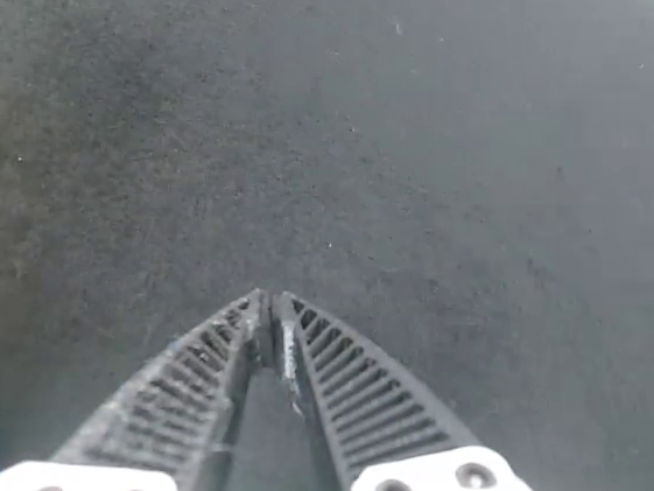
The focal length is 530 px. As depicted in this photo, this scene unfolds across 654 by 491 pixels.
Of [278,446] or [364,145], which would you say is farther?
[364,145]

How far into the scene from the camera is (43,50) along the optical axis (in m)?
0.199

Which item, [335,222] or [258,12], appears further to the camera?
[258,12]

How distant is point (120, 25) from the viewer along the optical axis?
21.7 cm

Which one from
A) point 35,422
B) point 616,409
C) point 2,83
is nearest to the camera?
point 35,422

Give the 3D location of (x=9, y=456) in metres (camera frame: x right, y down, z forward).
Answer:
(-0.086, 0.058, 0.144)

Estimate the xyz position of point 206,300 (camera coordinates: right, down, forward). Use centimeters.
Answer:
(-4.1, 1.9, 18.1)

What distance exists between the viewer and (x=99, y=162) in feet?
0.618

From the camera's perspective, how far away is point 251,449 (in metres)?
0.167

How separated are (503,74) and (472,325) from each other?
0.501ft

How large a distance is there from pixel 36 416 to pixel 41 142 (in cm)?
9.3

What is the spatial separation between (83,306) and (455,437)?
126 mm

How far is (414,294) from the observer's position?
0.211m

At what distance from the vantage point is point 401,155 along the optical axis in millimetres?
241

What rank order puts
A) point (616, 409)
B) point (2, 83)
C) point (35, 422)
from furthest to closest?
point (616, 409) > point (2, 83) > point (35, 422)

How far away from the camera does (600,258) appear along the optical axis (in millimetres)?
256

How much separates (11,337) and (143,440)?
0.096 meters

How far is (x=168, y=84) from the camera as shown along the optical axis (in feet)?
0.697

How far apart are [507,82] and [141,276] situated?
0.220 meters

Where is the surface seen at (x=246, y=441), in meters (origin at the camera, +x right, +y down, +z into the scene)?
(-0.025, 0.062, 0.168)

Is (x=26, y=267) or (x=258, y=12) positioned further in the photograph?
(x=258, y=12)

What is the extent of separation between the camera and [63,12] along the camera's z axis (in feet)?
0.687

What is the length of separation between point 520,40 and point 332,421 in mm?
289
